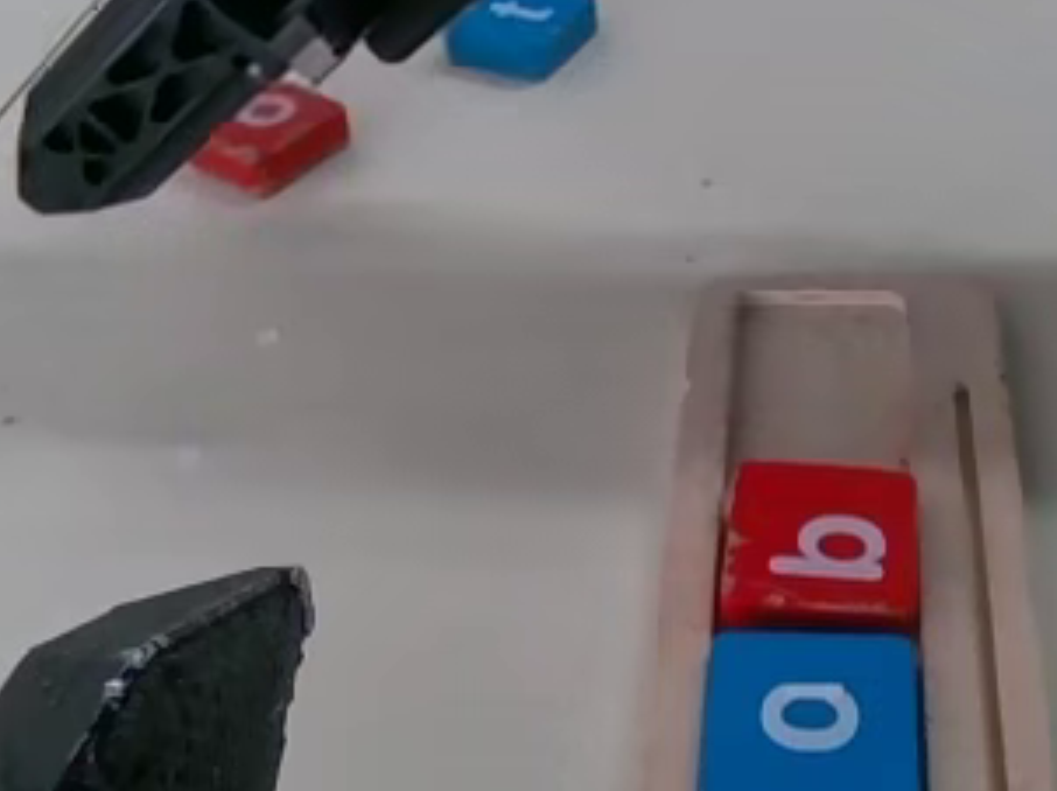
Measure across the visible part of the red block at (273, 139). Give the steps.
Real size ≈ 3.4 cm
Endpoints: (215, 178), (335, 99)
Size in the image = sqrt((335 - 215)^2 + (178 - 99)^2) = 144 px
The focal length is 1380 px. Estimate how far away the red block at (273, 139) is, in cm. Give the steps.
Depth = focal length * real size / size in the image = 1380 * 3.4 / 144 = 32.6 cm
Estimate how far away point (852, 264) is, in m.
0.289
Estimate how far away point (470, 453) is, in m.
0.255
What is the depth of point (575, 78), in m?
0.348
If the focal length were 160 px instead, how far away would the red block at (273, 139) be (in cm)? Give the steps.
Depth = focal length * real size / size in the image = 160 * 3.4 / 144 = 3.8 cm
